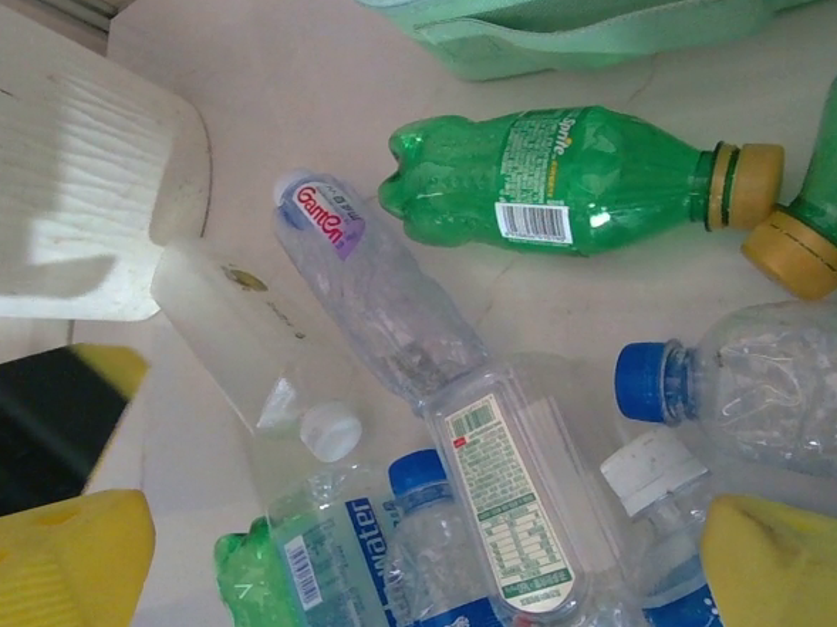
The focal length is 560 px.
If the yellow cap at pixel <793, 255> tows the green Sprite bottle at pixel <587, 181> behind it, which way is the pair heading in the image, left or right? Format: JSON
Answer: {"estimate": "right"}
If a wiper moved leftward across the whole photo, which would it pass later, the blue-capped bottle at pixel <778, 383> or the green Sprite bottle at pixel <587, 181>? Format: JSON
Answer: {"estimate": "the green Sprite bottle"}
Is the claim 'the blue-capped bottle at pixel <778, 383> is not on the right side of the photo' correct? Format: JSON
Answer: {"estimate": "no"}
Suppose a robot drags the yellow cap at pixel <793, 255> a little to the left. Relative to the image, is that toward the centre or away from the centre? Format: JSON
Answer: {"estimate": "toward the centre"}
